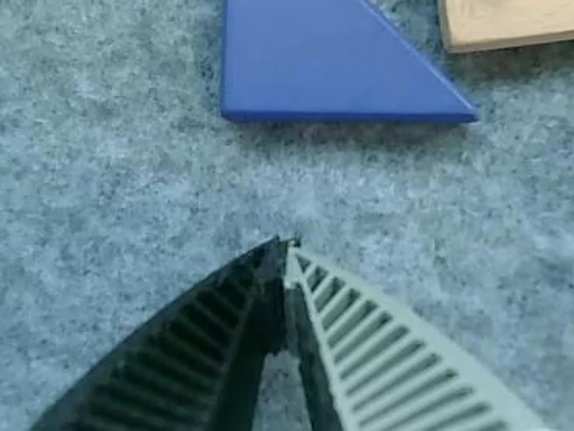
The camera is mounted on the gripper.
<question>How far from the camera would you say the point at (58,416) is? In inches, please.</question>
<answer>Roughly 3.5 in</answer>
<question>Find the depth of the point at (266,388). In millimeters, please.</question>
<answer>Roughly 134 mm</answer>
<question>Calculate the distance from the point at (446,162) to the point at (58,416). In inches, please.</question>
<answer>Roughly 3.1 in</answer>
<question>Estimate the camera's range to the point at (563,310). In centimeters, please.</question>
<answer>Roughly 13.0 cm</answer>
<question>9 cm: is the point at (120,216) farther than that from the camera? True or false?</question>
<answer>True</answer>
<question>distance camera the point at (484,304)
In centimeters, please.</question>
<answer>Roughly 13.1 cm</answer>
